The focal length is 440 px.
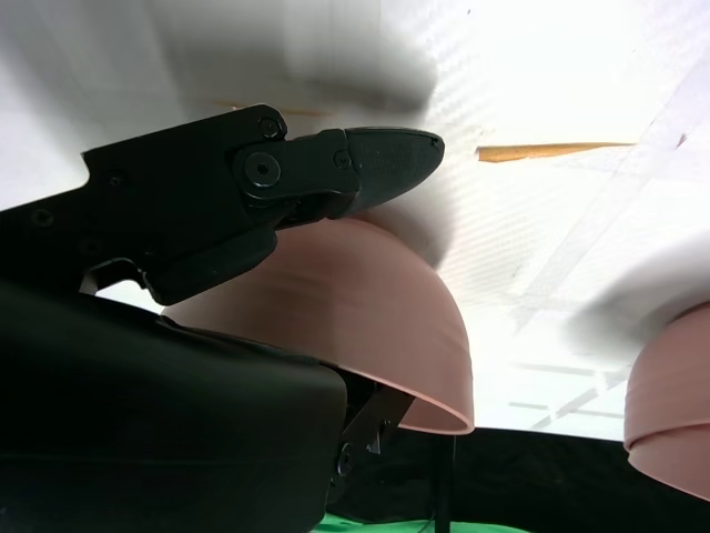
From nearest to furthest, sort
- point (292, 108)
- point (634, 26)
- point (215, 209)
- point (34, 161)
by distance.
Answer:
point (215, 209)
point (634, 26)
point (292, 108)
point (34, 161)

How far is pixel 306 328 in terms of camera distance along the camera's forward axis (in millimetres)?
115

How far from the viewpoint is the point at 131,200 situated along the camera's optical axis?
0.07 m

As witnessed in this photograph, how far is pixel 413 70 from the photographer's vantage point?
0.409ft

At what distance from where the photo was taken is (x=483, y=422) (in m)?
0.47

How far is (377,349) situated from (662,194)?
125mm

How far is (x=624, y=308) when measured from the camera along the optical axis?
23.4cm

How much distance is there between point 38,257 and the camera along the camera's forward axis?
0.219 ft

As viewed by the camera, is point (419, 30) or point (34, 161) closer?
point (419, 30)

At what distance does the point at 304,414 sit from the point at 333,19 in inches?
3.87

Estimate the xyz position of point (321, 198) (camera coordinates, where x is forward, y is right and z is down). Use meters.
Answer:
(0.099, -0.008, -0.016)

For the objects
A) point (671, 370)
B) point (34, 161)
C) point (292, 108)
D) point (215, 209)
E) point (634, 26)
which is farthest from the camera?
point (671, 370)

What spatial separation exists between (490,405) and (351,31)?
37.7 cm

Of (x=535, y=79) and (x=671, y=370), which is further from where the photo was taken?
(x=671, y=370)

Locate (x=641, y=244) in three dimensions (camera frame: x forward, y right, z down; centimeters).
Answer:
(18.6, 12.2, -1.0)

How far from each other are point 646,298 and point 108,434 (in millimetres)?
247

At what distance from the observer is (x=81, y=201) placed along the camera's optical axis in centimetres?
7.0

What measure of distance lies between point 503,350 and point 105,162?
273mm

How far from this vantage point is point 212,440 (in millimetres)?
64

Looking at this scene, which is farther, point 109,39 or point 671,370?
point 671,370

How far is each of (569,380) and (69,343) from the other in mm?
356

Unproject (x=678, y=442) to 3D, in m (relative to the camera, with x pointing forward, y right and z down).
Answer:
(0.195, 0.144, 0.078)

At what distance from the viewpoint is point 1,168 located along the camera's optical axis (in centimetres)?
17.4
